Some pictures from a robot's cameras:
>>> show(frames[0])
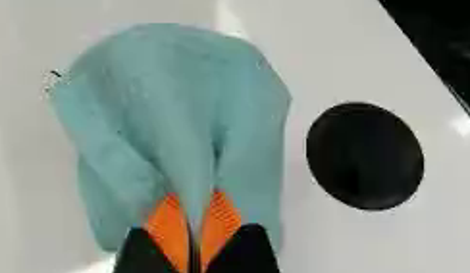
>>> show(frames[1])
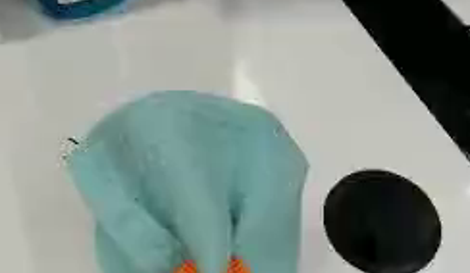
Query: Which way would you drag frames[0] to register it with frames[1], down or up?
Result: down
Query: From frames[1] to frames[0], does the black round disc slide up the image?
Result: yes
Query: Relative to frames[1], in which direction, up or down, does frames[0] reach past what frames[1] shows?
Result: down
